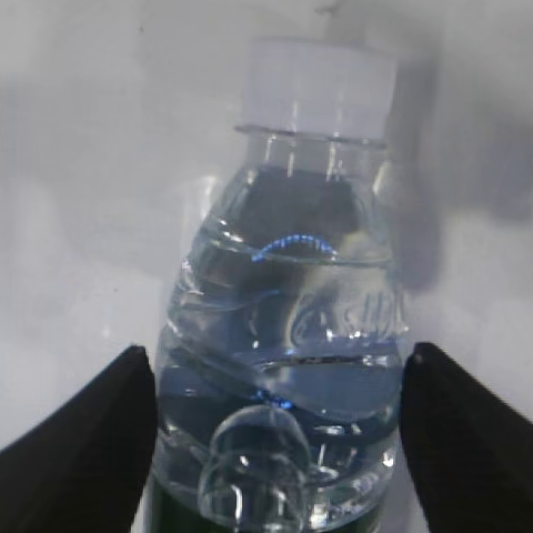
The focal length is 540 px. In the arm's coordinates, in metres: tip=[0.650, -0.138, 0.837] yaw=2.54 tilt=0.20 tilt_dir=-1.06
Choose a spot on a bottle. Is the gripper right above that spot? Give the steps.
Bottle: pixel (280, 363)
Where the gripper would land: (275, 358)
Gap right in the picture ≈ 0.001 m
Gap up in the picture ≈ 0.000 m
Picture right, in the arm's axes = (cos(yaw), sin(yaw)) = (cos(2.54), sin(2.54)) = (-0.824, 0.566)
Picture up, in the arm's axes = (-sin(yaw), cos(yaw)) = (-0.566, -0.824)
Move = gap right * picture right + gap up * picture up = 0.001 * (-0.824, 0.566) + 0.000 * (-0.566, -0.824) = (-0.001, 0.001) m
Goal = tip + move = (0.650, -0.138) + (-0.001, 0.001) = (0.649, -0.137) m
Distance to move = sqrt((-0.001)^2 + 0.001^2) = 0.001 m
Lined up (within 0.02 m)? 0.001 < 0.02, so yes
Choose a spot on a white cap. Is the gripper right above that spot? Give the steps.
White cap: pixel (319, 88)
Where the gripper would land: (275, 358)
Gap right in the picture ≈ 0.005 m
Gap up in the picture ≈ 0.055 m
Picture right, in the arm's axes = (cos(yaw), sin(yaw)) = (cos(2.54), sin(2.54)) = (-0.824, 0.566)
Picture up, in the arm's axes = (-sin(yaw), cos(yaw)) = (-0.566, -0.824)
Move = gap right * picture right + gap up * picture up = 0.005 * (-0.824, 0.566) + 0.055 * (-0.566, -0.824) = (-0.035, -0.042) m
Goal = tip + move = (0.650, -0.138) + (-0.035, -0.042) = (0.615, -0.180) m
Distance to move = sqrt((-0.035)^2 + (-0.042)^2) = 0.055 m
Lined up (within 0.02 m)? 0.055 >= 0.02, so no
